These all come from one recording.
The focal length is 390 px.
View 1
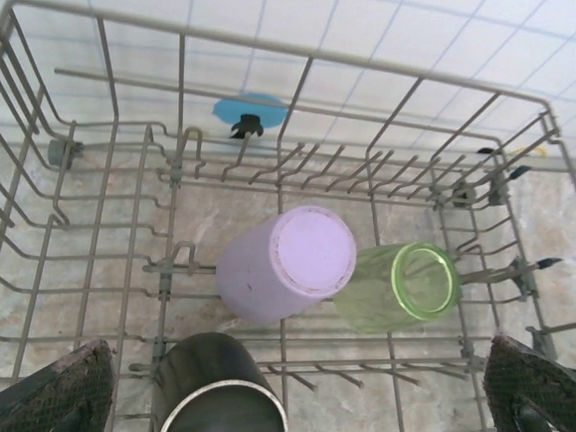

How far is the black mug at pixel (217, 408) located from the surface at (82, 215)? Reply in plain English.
Straight-line distance, the black mug at pixel (217, 408) to the surface at (82, 215): 0.259 m.
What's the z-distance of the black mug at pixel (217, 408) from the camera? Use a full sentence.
The z-distance from the camera to the black mug at pixel (217, 408) is 0.229 m.
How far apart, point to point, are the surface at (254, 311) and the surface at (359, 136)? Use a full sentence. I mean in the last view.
Taking depth into account, the surface at (254, 311) and the surface at (359, 136) are 0.318 m apart.
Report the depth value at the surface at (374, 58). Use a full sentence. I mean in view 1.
The range from the camera to the surface at (374, 58) is 0.419 m.
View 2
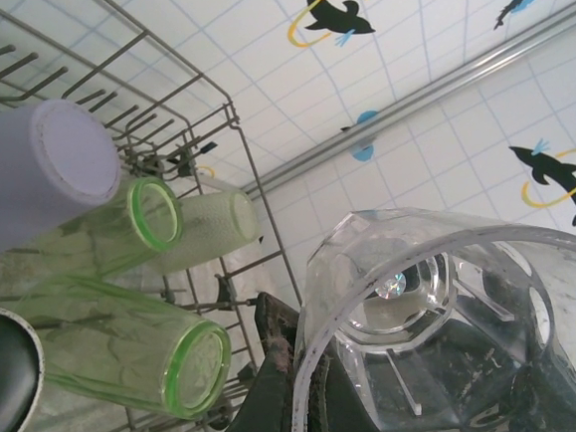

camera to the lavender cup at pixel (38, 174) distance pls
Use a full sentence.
Looking through the camera, the lavender cup at pixel (38, 174) is about 0.188 m away.
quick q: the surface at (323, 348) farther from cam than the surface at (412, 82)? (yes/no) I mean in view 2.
No
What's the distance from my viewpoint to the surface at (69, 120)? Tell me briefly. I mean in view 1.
The surface at (69, 120) is at a depth of 0.434 m.
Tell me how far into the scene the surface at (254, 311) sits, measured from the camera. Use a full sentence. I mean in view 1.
From where the picture was taken, the surface at (254, 311) is about 0.313 m away.
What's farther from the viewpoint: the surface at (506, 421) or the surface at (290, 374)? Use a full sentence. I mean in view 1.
Depth comparison of the surface at (506, 421) and the surface at (290, 374): the farther is the surface at (290, 374).
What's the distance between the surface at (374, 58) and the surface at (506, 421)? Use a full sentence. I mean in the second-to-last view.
The real-world distance between the surface at (374, 58) and the surface at (506, 421) is approximately 0.400 m.
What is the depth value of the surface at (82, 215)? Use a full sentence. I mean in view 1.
The camera sees the surface at (82, 215) at a depth of 0.392 m.
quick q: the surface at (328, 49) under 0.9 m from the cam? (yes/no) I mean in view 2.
Yes
